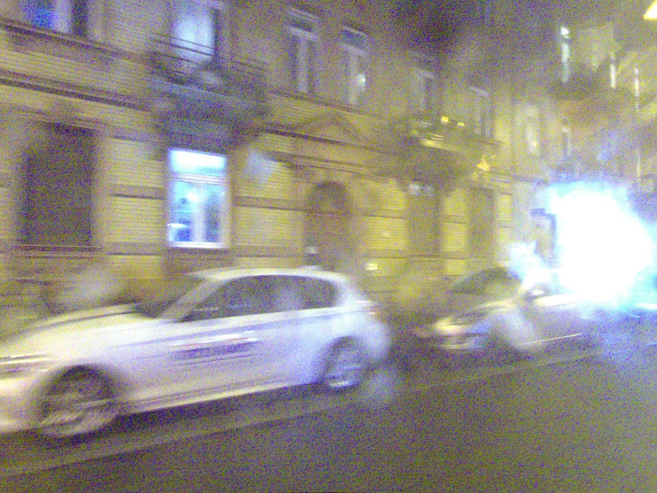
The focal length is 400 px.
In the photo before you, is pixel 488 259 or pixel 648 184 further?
pixel 648 184

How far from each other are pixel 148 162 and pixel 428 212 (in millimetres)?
7845

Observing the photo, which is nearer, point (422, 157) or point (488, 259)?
point (422, 157)

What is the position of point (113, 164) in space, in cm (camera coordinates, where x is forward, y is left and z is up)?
(762, 408, 149)

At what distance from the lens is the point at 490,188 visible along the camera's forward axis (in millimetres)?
13620

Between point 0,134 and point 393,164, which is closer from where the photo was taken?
point 0,134

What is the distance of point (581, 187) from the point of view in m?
15.6

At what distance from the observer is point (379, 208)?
10958mm

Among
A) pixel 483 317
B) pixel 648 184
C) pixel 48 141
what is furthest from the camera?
pixel 648 184

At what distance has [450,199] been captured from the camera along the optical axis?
12.5 m

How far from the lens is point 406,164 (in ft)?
36.7

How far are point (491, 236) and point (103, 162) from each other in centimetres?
1143

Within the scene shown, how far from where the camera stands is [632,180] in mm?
19083

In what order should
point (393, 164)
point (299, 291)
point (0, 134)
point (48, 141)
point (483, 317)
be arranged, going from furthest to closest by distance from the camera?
point (393, 164)
point (48, 141)
point (0, 134)
point (483, 317)
point (299, 291)

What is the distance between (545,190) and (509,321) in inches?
422

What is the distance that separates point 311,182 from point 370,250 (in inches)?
93.6

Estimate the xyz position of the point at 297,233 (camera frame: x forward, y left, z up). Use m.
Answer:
(9.64, 0.76, 0.30)

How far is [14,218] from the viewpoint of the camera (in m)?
6.93

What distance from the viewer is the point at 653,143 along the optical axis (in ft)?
67.8

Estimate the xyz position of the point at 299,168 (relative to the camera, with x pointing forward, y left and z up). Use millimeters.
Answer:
(9695, 704, 1797)

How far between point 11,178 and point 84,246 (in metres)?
1.54

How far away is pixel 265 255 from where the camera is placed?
9.24m

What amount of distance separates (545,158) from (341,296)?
13571 mm
